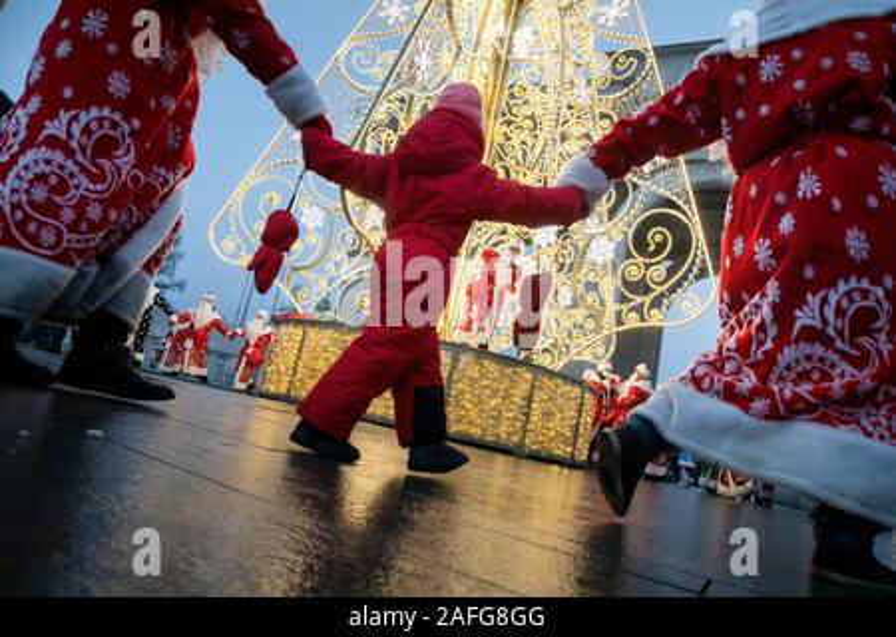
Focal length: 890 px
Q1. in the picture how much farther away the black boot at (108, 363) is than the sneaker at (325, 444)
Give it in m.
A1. approx. 0.31 m

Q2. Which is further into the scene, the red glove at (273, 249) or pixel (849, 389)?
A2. the red glove at (273, 249)

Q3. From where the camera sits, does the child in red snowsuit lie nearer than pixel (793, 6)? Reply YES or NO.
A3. NO

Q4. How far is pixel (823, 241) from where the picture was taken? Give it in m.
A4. approx. 1.64 m

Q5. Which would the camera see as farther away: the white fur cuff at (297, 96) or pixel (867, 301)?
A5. the white fur cuff at (297, 96)

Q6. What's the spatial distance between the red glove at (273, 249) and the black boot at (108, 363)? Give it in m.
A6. approx. 0.55 m

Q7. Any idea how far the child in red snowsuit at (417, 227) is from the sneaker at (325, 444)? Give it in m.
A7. approx. 0.57 m

